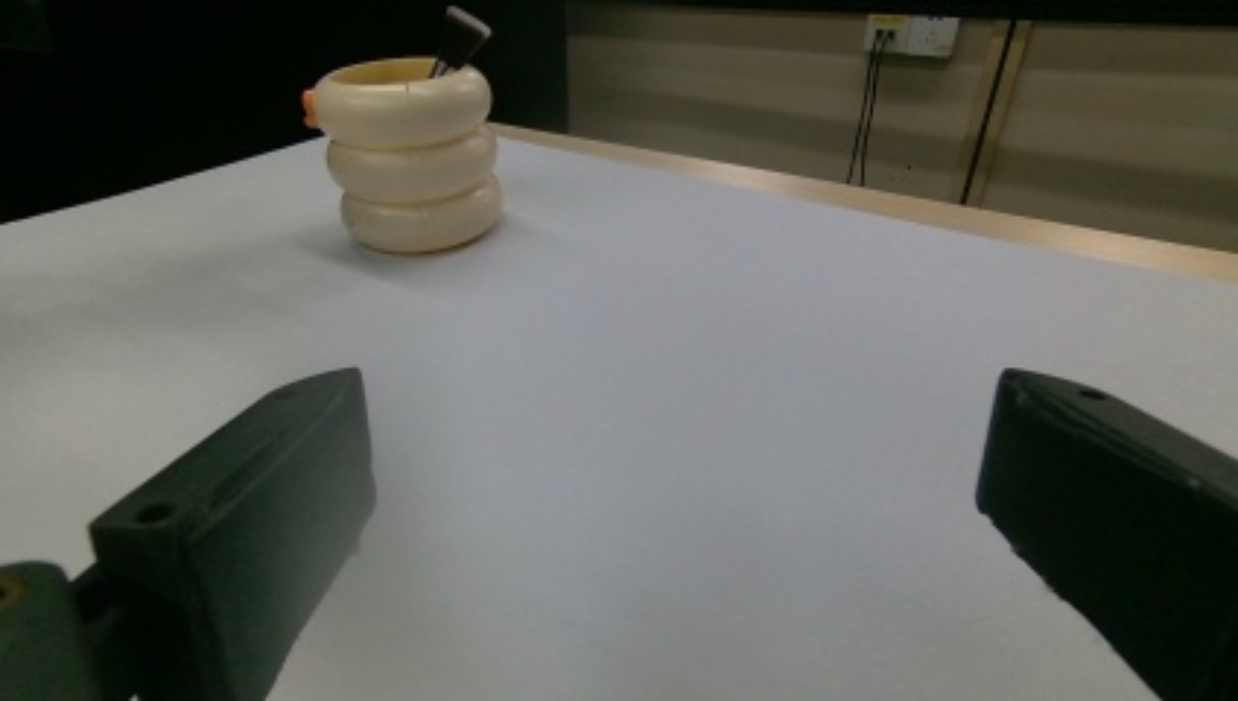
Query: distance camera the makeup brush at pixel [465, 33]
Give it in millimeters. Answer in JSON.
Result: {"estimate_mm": 368}
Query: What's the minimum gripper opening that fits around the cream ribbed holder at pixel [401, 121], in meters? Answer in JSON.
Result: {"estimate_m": 0.098}
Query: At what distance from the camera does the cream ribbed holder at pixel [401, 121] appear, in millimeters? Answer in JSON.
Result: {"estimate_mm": 339}
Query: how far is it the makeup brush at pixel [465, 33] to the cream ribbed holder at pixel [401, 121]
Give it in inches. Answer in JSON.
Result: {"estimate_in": 2.9}
